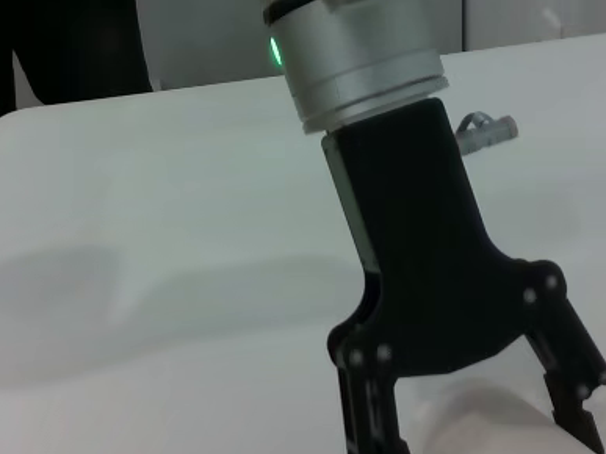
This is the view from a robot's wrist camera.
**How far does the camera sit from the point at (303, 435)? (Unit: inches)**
17.3 inches

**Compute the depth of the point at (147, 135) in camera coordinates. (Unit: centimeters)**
69.2 centimeters

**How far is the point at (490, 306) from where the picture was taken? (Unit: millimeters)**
309 millimeters

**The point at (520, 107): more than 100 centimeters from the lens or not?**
No

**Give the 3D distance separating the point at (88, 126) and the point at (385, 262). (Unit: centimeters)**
45.8 centimeters

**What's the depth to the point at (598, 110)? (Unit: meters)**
0.681 meters

